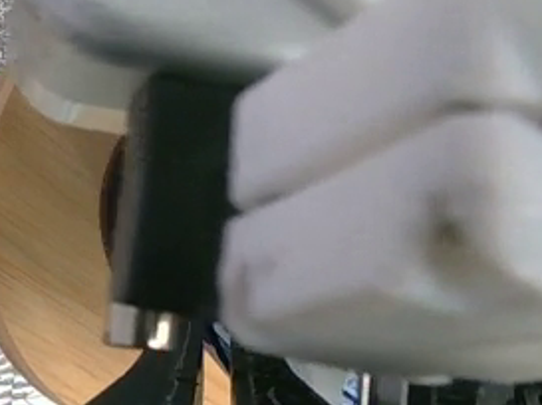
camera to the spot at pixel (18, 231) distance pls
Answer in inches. 6.8 in.
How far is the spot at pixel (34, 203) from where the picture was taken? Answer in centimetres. 17.5 cm.
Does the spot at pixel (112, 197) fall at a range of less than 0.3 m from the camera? Yes.
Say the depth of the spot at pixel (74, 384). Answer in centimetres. 18.2 cm.
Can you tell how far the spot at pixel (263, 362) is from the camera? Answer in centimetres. 11.2 cm.
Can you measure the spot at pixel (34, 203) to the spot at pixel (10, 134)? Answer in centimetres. 1.7 cm.
